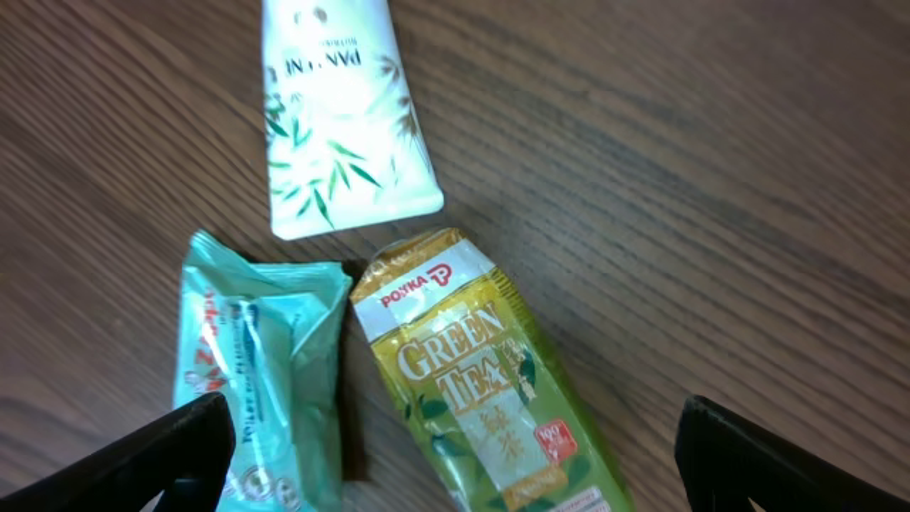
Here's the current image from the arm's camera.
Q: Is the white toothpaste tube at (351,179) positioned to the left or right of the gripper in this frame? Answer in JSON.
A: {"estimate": "left"}
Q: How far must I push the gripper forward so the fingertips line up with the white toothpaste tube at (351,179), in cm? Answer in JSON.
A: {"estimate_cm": 12.1}
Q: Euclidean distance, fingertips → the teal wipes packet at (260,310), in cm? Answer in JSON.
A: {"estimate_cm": 11.5}
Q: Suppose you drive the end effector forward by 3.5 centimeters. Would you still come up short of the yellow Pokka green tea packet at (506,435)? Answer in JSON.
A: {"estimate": true}
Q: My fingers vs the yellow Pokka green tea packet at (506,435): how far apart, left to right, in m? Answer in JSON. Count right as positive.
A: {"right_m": 0.021}
